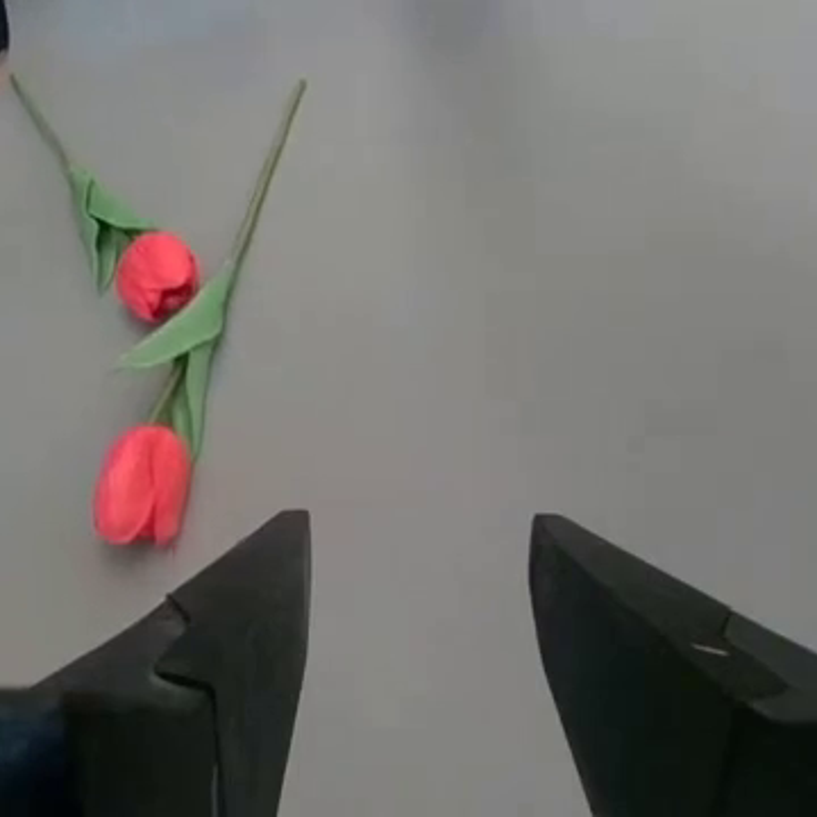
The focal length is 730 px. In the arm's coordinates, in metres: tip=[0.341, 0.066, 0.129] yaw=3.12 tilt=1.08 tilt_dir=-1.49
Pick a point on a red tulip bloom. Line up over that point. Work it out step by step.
Red tulip bloom: at (139, 500)
Going straight down, the gripper lands at: (482, 774)
Offset right in the image ≈ -0.107 m
Offset up in the image ≈ 0.085 m
Image right, in the arm's axes = (cos(yaw), sin(yaw)) = (cos(3.12), sin(3.12)) = (-1.000, 0.022)
Image up, in the arm's axes = (-sin(yaw), cos(yaw)) = (-0.022, -1.000)
Move = offset right · image right + offset up · image up = -0.107 · (-1.000, 0.022) + 0.085 · (-0.022, -1.000) = (0.105, -0.087) m
New position = tip + move = (0.341, 0.066) + (0.105, -0.087) = (0.446, -0.021) m
Distance to move = √(0.105² + (-0.087)²) = 0.136 m
Lined up already (within 0.02 m)? 0.136 ≥ 0.02, so no
